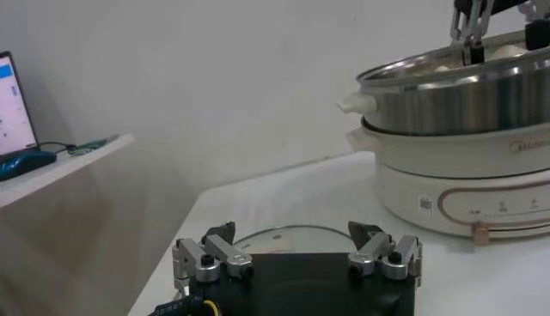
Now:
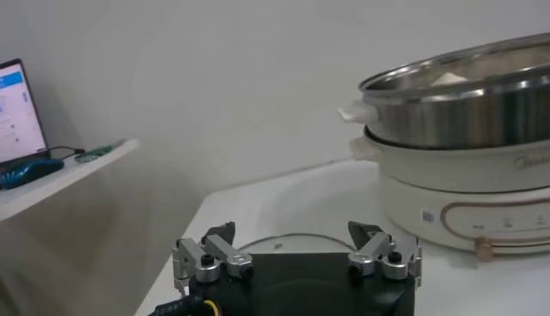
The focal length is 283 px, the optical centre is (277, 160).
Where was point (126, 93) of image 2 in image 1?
[120, 88]
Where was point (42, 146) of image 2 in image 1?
[32, 141]
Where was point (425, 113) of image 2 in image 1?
[422, 100]
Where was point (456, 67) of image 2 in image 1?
[450, 62]
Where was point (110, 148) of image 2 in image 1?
[104, 141]
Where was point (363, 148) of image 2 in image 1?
[361, 139]
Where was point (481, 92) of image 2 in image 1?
[476, 78]
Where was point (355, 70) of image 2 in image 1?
[350, 66]
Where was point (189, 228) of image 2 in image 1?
[184, 224]
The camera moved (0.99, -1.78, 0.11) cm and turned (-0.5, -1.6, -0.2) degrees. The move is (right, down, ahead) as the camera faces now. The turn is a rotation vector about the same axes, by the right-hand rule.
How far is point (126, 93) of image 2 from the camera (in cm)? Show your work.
Match in image 1: (120, 88)
Lens distortion: small
Corrected for the turn = (120, 88) rotated by (0.5, 1.6, 0.2) degrees = (130, 86)
Parallax in y = 86 − 93 = -7 px, too small to triangulate
Depth by eye ≈ 72.8 cm
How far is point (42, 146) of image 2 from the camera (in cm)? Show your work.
Match in image 1: (32, 141)
Lens distortion: small
Corrected for the turn = (32, 141) rotated by (0.5, 1.6, 0.2) degrees = (45, 138)
Parallax in y = 138 − 146 = -8 px, too small to triangulate
Depth by eye ≈ 69.1 cm
